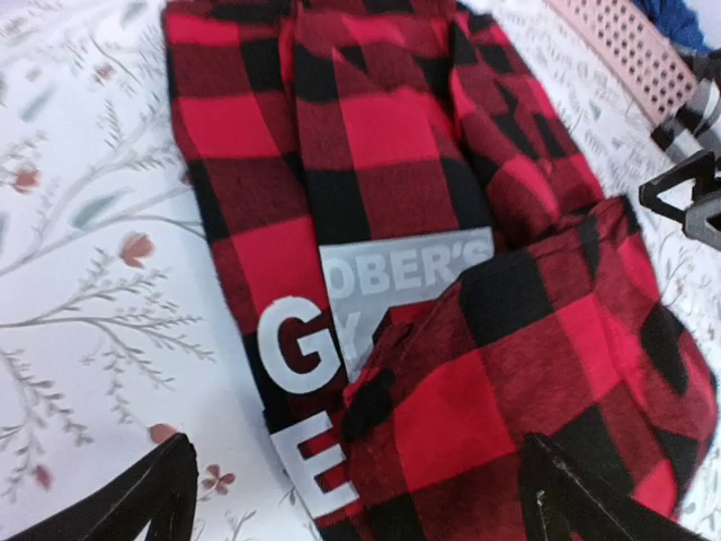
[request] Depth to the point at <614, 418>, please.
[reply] 11.3 centimeters
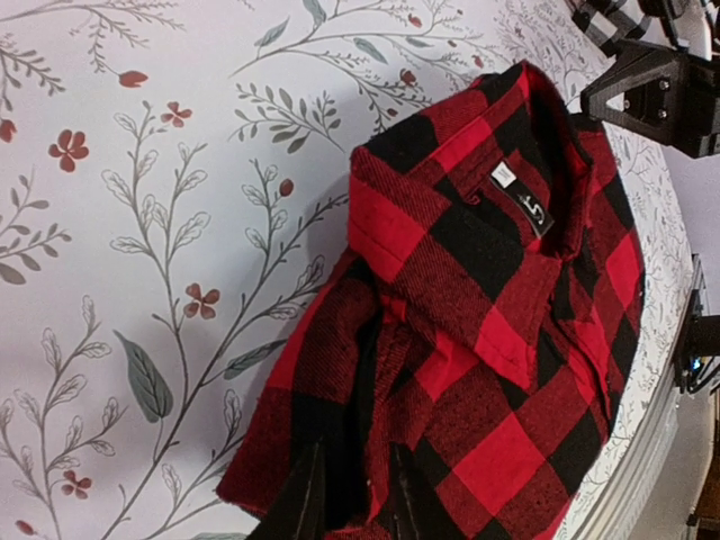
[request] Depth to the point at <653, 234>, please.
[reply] 37.6 centimeters
